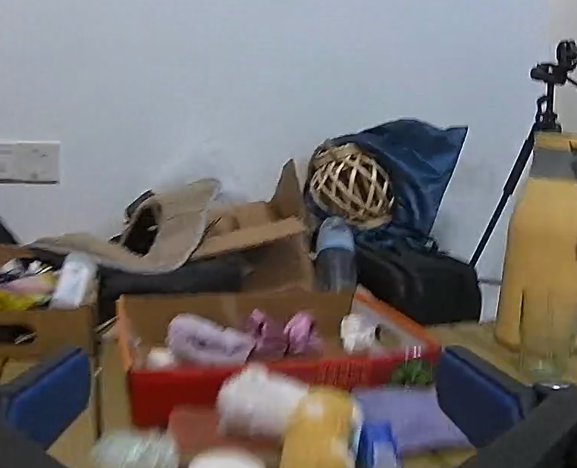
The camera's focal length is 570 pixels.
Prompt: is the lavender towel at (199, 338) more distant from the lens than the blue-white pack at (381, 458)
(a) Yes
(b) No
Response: a

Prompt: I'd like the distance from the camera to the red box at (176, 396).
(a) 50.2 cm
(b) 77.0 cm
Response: a

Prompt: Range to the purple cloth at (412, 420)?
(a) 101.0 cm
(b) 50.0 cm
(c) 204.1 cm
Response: b

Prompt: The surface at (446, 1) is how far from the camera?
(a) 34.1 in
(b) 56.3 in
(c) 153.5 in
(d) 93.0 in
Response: b

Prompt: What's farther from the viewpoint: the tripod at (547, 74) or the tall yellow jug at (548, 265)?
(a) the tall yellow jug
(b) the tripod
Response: b

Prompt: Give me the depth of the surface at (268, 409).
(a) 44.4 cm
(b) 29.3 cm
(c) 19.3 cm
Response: a

